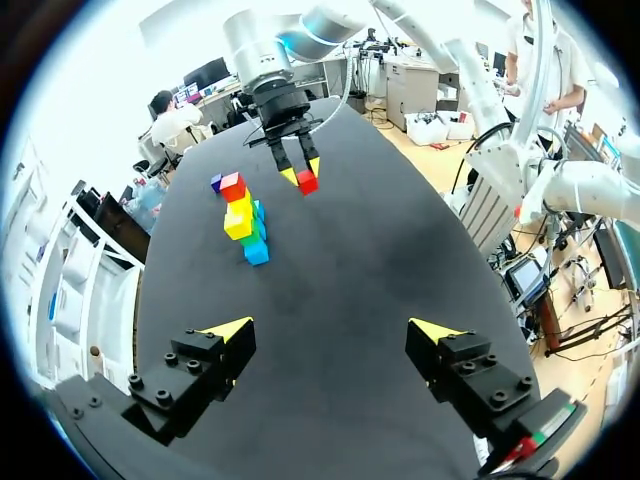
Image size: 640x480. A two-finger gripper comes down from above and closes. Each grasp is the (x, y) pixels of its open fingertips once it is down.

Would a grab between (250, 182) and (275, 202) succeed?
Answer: No

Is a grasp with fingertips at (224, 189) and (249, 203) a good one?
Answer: Yes

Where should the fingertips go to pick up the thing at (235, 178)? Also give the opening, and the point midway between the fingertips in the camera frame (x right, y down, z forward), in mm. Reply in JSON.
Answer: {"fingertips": [[217, 209], [258, 189]], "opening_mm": 72, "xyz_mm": [-141, -70, 295]}

